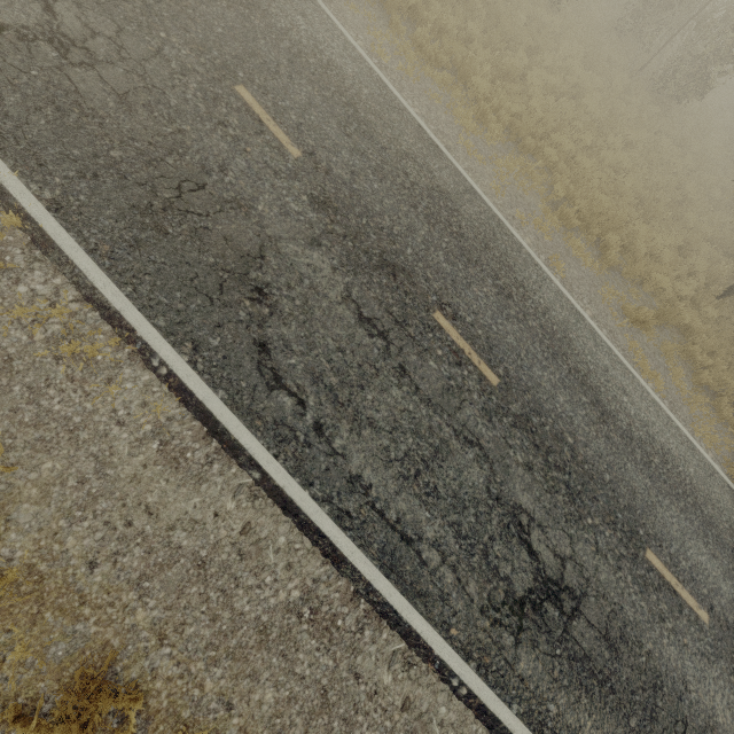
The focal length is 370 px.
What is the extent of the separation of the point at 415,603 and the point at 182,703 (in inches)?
105

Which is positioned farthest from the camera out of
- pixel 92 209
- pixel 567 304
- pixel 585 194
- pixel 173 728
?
pixel 585 194

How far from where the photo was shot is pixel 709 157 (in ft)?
52.5

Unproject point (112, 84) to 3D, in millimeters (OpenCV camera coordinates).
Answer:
(-3574, -3978, 5164)

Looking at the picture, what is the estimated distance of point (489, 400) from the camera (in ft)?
20.2

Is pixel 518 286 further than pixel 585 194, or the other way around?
pixel 585 194

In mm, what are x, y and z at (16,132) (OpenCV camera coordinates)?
(-4281, -2866, 4484)

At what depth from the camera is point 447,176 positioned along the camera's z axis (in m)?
7.86

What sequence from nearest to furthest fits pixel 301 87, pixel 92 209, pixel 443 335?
pixel 92 209
pixel 443 335
pixel 301 87

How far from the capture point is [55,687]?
130 inches

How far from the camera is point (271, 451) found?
4.55 meters

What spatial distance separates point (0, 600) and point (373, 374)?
4475 millimetres

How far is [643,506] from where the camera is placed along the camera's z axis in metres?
6.95

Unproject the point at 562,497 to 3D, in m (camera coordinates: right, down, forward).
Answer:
(3.28, 2.19, 6.16)

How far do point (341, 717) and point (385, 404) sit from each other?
3645 millimetres

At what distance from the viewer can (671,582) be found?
21.6 ft

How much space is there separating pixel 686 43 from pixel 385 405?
18785mm

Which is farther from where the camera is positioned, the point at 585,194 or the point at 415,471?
the point at 585,194

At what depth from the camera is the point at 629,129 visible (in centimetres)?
1359

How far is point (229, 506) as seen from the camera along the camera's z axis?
14.1 ft

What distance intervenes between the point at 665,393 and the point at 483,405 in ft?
20.4

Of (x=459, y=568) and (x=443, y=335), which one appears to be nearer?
(x=459, y=568)

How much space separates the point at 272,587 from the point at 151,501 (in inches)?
65.8
